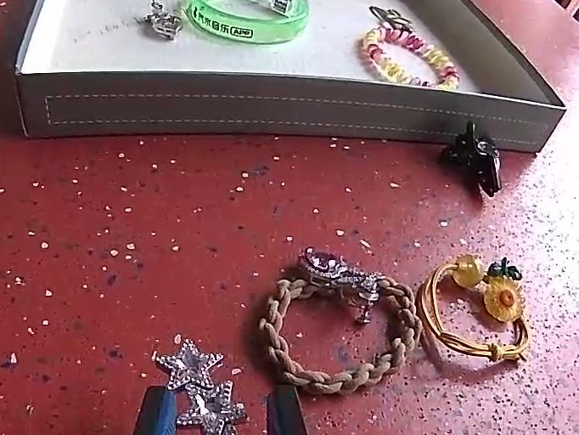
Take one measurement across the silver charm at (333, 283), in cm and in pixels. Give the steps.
True span ≈ 2.9 cm
Endpoints: (301, 270), (377, 301)
Apparent span = √((377 − 301)² + (301 − 270)²) = 82 px
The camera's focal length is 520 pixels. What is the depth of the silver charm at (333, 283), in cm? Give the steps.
Depth = focal length × true span / apparent span = 520 × 2.9 / 82 = 18.4 cm
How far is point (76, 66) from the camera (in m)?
0.256
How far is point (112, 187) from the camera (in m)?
0.211
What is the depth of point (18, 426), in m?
0.148
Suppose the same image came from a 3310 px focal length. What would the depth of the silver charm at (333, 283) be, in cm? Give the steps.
Depth = focal length × true span / apparent span = 3310 × 2.9 / 82 = 117.1 cm
